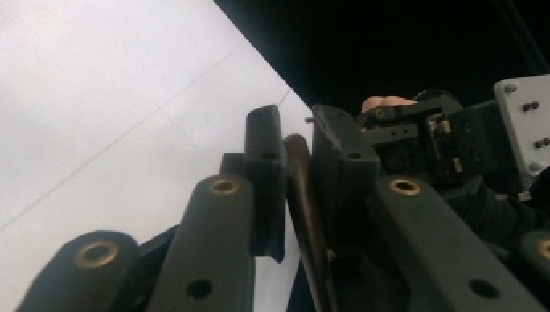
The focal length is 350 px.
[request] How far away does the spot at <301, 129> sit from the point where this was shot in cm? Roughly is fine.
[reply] Approximately 50 centimetres.
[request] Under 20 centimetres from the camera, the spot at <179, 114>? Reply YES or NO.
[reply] NO.
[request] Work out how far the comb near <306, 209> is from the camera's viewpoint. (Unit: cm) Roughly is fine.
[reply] Approximately 9 centimetres.
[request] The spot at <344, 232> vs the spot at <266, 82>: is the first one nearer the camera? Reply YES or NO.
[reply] YES.
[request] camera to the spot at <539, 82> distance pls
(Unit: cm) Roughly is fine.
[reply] Approximately 20 centimetres.
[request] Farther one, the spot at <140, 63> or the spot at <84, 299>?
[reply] The spot at <140, 63>.
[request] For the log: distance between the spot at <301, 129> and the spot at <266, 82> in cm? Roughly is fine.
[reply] Approximately 8 centimetres.
